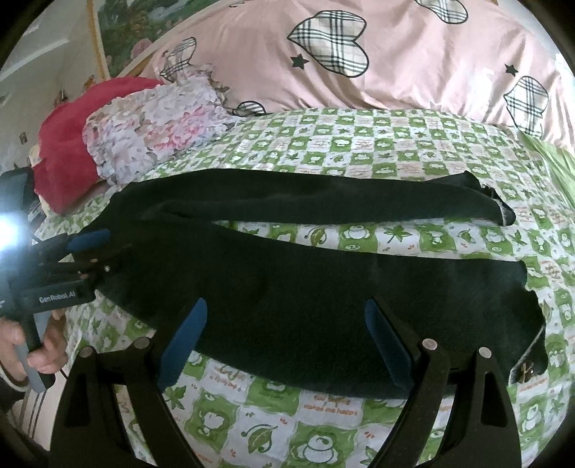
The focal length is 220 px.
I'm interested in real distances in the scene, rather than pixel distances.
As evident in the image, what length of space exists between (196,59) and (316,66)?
1.204 feet

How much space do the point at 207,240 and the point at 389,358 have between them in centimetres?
21.6

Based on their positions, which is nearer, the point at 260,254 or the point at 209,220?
the point at 260,254

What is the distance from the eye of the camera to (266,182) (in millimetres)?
293

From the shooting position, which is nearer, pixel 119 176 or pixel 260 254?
pixel 260 254

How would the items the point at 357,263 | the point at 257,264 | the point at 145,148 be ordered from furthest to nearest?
the point at 145,148
the point at 257,264
the point at 357,263

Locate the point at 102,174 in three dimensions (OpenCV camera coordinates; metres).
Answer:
(-0.529, -0.182, 0.457)

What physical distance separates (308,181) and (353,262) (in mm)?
134

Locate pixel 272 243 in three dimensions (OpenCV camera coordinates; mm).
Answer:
(-13, 6, 216)

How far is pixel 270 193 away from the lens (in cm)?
27.5

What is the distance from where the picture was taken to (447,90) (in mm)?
329

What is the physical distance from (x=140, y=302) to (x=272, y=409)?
0.583ft

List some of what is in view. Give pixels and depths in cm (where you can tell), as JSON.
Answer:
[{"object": "green checked sheet", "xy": [359, 234], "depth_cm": 21.1}, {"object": "red blanket", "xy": [68, 144]}]

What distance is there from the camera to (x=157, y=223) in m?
0.281

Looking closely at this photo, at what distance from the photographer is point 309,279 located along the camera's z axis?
0.588 feet

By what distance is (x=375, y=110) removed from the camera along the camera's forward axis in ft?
1.401

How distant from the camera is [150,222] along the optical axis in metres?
0.288

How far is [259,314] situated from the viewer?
170mm
